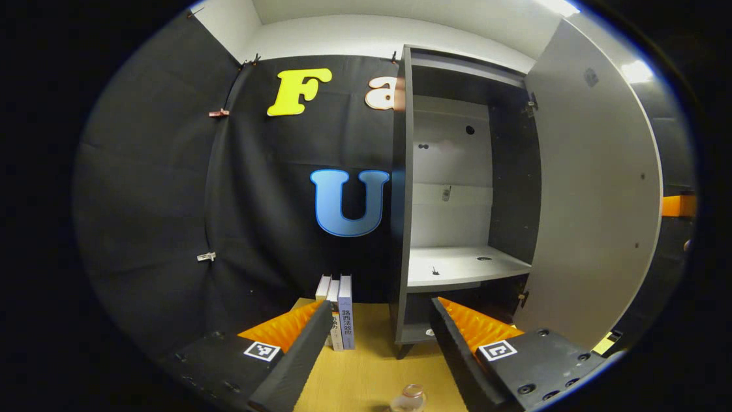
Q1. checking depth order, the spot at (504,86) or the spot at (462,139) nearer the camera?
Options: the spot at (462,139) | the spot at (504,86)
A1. the spot at (504,86)

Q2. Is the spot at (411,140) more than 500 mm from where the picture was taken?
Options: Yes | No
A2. No

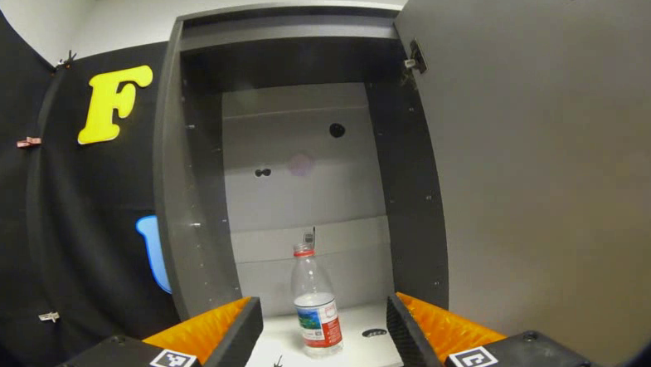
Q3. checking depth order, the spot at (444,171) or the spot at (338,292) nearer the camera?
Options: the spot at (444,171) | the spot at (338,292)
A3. the spot at (444,171)

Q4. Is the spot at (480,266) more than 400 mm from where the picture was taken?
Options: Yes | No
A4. No

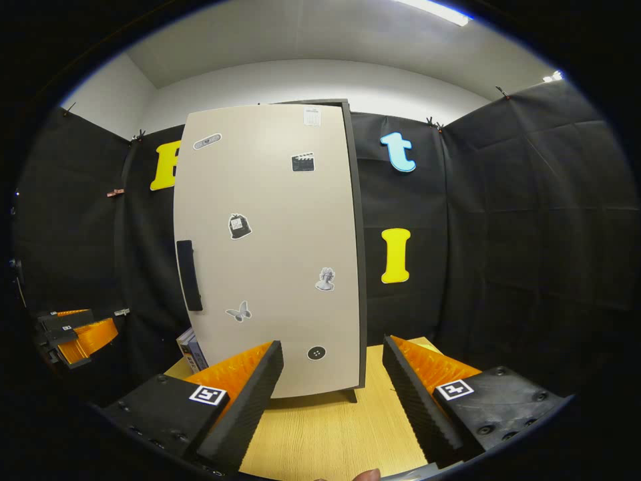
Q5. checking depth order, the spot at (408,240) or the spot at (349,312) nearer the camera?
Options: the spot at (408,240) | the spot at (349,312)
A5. the spot at (349,312)

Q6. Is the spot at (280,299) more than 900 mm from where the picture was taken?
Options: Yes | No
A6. No

